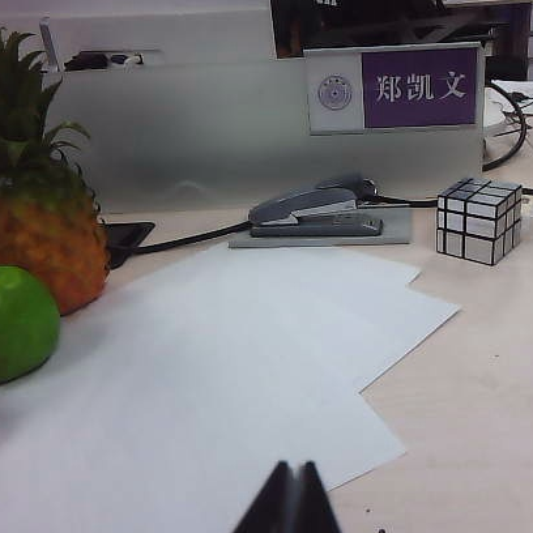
what's the forward distance to the pineapple located at [26, 208] from the fingertips along the tool axis
Options: 19.0 cm | 32.0 cm | 6.7 cm | 11.2 cm
32.0 cm
Quick one: lateral offset from the jaws to the pineapple located at [26, 208]?
Options: right 23.6 cm | left 23.6 cm
left 23.6 cm
